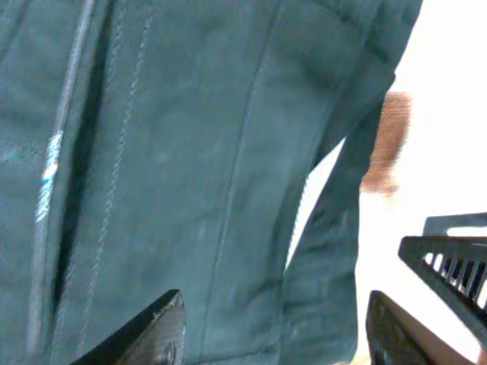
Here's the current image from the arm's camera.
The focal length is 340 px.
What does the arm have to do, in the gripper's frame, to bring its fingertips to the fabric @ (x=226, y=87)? Left by 0.027 m / up by 0.041 m / forward by 0.112 m
